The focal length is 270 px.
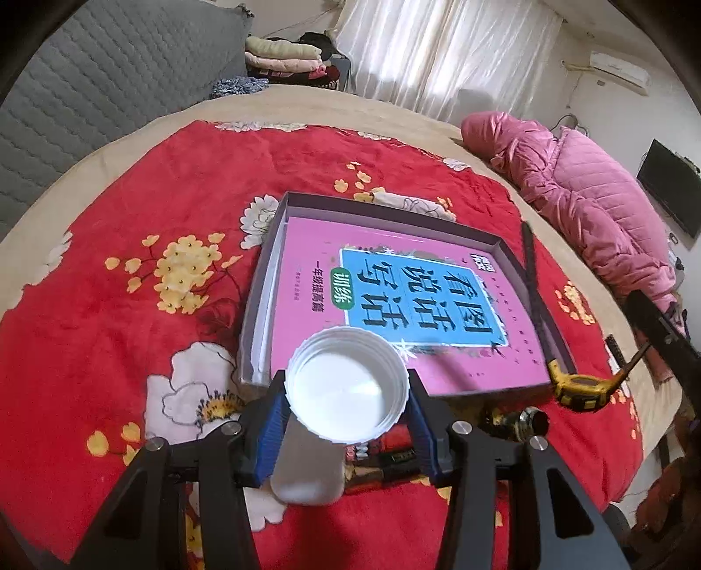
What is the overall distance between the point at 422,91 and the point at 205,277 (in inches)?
111.01

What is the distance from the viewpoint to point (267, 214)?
282mm

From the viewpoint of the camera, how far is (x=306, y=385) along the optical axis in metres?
0.107

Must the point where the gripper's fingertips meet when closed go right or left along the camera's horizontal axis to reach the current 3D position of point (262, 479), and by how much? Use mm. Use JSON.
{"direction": "left", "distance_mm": 25}

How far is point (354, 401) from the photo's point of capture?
10.6cm

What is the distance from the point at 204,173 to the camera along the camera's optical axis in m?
0.319

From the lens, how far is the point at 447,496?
0.145 m

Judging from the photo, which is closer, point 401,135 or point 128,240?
point 128,240

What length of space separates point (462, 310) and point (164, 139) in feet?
2.140

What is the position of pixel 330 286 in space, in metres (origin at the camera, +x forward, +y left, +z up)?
(0.236, 0.015, 0.018)

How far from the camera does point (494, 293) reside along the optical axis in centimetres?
28.9

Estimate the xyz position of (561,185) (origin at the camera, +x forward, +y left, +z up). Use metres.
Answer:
(0.617, -0.714, 0.404)

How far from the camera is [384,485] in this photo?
143 millimetres

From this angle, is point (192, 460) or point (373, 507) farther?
point (373, 507)

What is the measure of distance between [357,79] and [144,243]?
8.889ft

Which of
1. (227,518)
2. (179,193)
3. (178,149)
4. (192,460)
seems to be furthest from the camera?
(178,149)

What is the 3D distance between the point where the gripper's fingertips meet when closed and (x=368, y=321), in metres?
0.094

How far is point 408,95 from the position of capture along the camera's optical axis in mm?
1989

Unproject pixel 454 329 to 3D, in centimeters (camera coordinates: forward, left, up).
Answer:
(23.5, -9.9, -2.1)

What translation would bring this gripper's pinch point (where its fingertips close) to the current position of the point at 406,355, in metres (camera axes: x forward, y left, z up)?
(0.075, -0.047, -0.004)

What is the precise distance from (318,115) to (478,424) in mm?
883

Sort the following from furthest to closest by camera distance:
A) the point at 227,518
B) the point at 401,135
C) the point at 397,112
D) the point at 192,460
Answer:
the point at 397,112 → the point at 401,135 → the point at 192,460 → the point at 227,518

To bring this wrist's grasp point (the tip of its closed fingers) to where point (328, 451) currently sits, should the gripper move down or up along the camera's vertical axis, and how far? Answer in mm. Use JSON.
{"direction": "down", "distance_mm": 51}

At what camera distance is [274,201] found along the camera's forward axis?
297 mm

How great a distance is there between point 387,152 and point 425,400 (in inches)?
21.40

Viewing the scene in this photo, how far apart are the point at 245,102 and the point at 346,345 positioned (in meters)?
1.029

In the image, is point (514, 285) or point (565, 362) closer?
point (565, 362)
